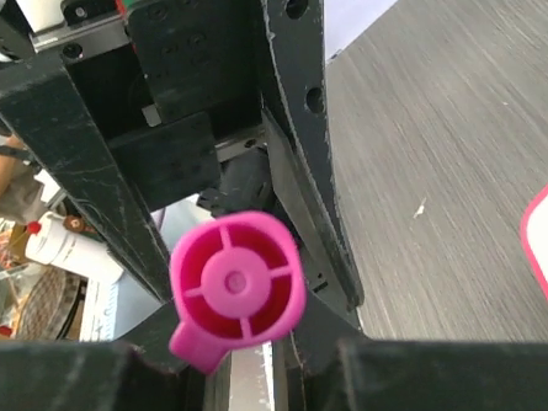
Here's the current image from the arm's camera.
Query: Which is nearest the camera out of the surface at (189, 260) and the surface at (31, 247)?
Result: The surface at (189, 260) is closer.
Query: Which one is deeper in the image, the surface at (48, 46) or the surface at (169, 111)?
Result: The surface at (169, 111) is further.
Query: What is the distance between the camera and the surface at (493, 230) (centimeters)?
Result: That's 40.9 cm.
